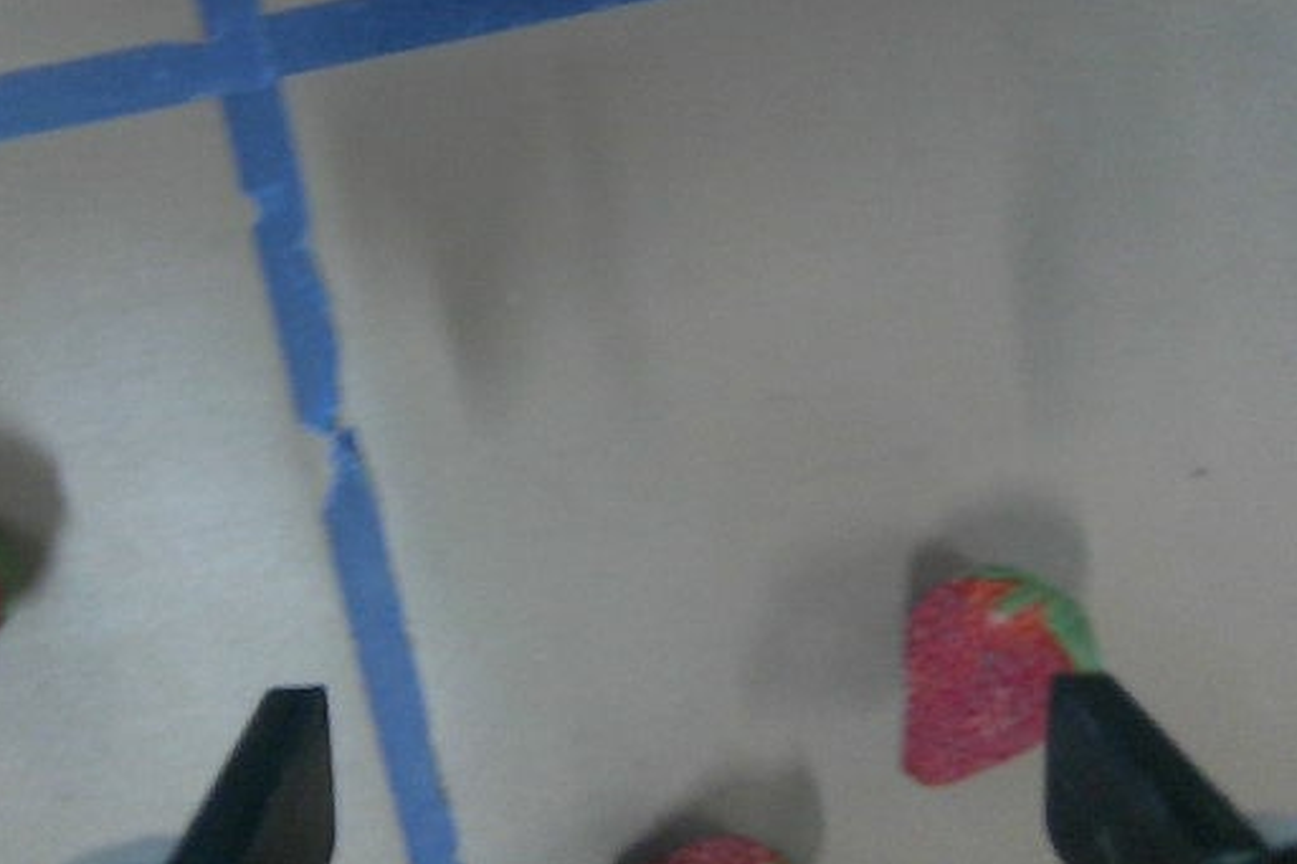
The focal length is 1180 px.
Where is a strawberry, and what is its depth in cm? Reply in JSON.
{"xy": [996, 632], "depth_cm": 19.4}
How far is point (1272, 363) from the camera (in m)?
0.211
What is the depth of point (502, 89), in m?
0.188
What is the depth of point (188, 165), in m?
0.186
